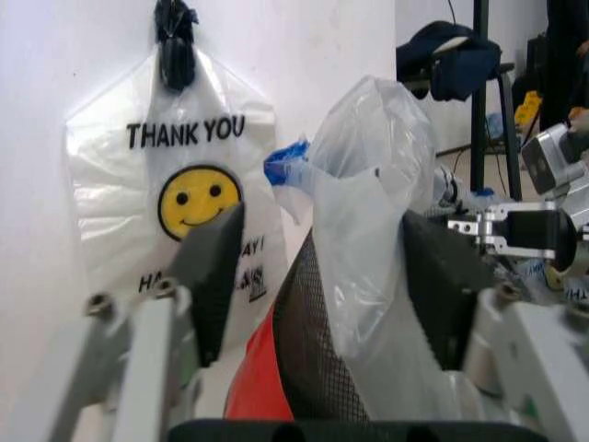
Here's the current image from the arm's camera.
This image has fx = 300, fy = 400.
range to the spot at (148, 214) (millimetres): 401
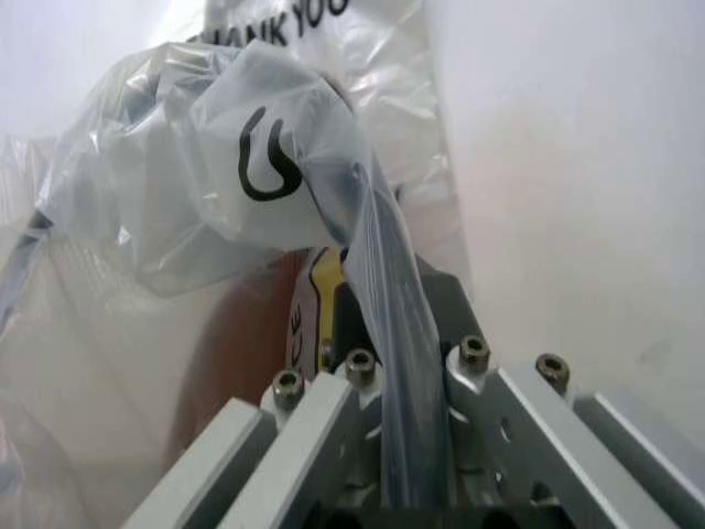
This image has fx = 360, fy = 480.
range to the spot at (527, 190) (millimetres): 356
